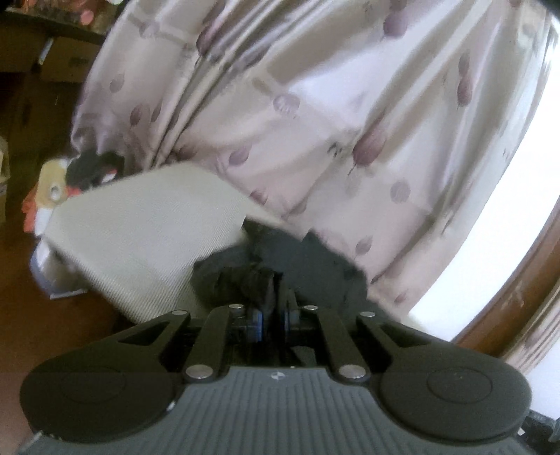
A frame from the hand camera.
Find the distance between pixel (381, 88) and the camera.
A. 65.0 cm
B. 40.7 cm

A

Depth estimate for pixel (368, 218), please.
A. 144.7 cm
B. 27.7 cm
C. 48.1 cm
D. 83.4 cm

D

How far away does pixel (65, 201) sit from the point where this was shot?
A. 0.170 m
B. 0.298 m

B

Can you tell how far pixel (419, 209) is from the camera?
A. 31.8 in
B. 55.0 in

A

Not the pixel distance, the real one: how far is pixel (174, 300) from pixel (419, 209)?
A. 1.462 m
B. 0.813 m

B

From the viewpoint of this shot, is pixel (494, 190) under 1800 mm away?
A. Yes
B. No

A

